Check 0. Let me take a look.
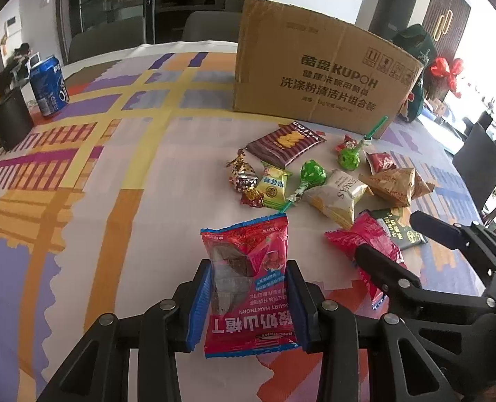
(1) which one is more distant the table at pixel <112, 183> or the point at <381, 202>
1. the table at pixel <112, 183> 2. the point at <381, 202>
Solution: 2
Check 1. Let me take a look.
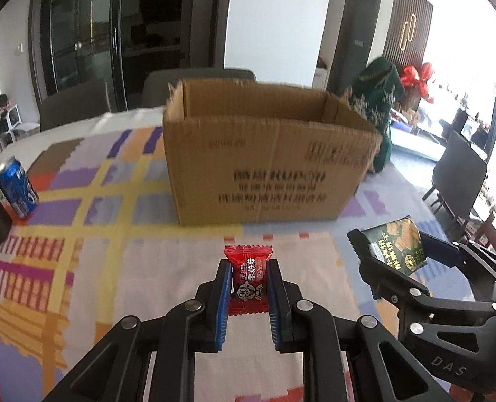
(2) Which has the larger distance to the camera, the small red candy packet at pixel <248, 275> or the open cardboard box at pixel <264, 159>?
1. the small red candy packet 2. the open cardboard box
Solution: 2
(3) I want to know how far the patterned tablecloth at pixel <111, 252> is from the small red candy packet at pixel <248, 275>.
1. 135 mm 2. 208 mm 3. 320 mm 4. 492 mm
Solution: 2
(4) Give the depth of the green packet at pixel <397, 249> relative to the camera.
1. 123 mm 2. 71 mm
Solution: 1
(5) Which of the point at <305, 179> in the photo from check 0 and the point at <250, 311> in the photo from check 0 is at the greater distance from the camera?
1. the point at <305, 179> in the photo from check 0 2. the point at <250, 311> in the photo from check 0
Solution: 1
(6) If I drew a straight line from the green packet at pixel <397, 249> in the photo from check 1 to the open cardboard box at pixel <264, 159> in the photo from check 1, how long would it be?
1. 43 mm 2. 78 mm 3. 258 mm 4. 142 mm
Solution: 4
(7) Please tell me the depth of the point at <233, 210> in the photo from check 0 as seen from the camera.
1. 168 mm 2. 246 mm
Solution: 1
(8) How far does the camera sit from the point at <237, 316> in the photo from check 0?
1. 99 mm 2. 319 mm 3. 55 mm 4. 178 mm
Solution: 1
